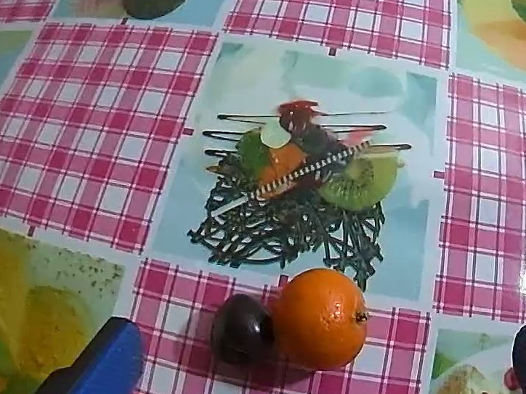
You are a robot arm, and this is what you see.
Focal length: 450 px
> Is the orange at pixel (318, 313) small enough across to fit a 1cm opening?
no
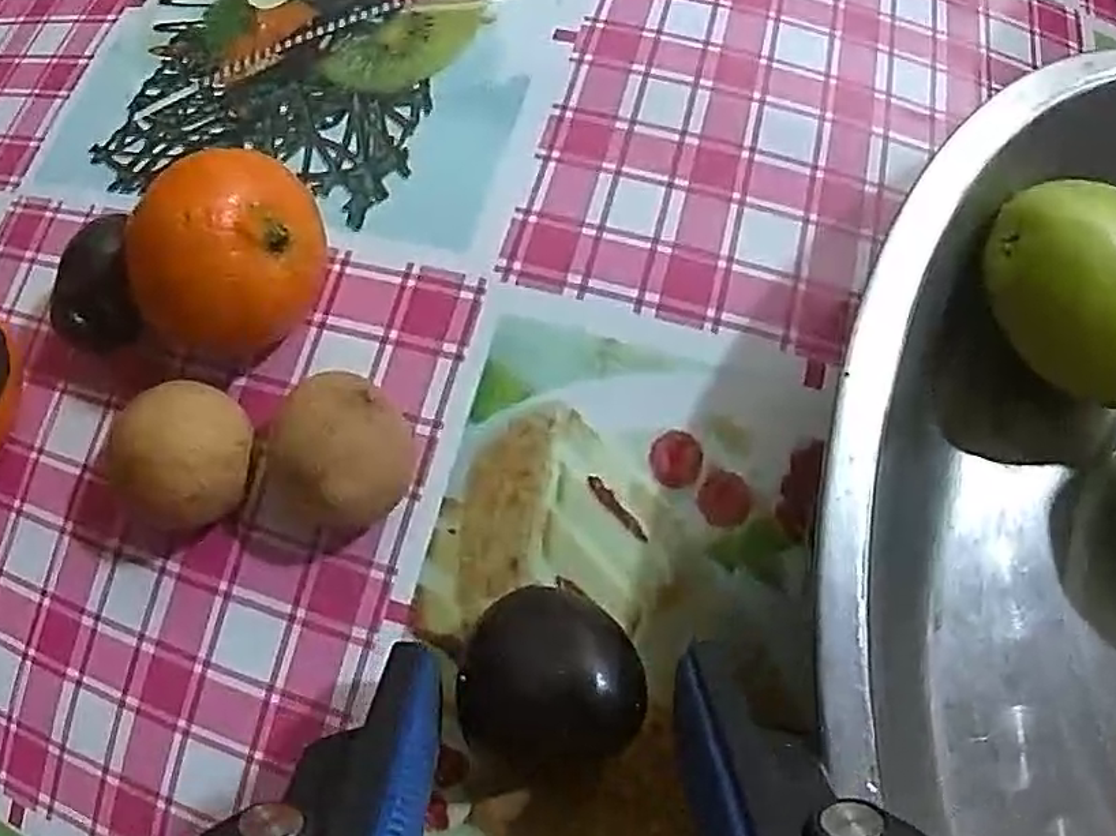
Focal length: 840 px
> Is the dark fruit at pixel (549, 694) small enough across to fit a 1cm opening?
no
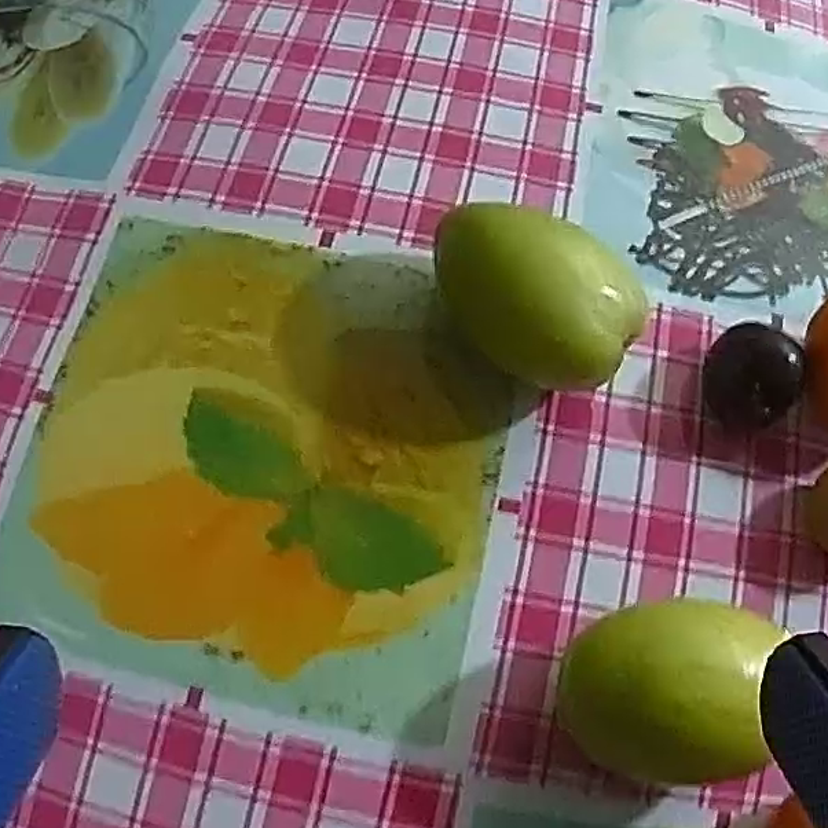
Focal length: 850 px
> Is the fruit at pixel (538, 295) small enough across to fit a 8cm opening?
yes
